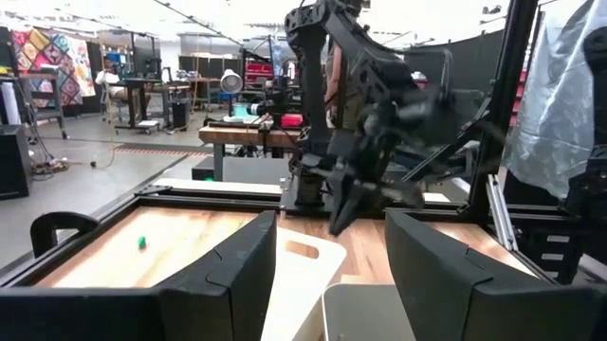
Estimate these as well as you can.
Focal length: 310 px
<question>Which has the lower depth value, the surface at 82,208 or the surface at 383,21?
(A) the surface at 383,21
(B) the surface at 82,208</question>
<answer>B</answer>
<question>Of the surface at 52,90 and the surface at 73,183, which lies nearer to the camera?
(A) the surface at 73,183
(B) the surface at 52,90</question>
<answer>A</answer>
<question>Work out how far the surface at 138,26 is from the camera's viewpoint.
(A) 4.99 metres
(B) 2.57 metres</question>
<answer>A</answer>
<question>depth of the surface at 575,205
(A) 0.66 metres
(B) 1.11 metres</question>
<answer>A</answer>
